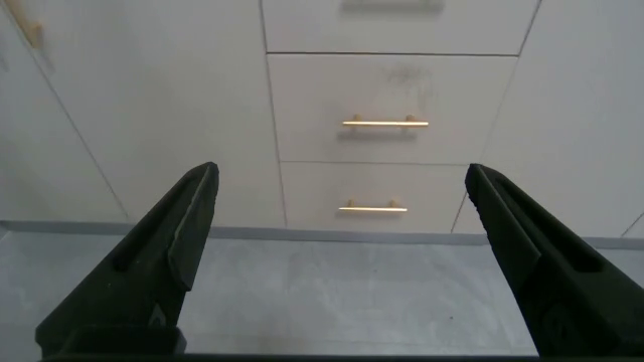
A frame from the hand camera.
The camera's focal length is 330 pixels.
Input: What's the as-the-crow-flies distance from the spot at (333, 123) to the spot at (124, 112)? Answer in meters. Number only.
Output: 0.403
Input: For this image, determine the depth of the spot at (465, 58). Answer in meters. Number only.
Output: 0.547
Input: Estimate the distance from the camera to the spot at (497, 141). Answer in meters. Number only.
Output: 0.664
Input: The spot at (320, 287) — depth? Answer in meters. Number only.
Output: 0.804
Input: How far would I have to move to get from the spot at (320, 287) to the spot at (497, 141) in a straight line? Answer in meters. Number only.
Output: 0.514
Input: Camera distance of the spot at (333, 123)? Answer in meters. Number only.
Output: 0.638
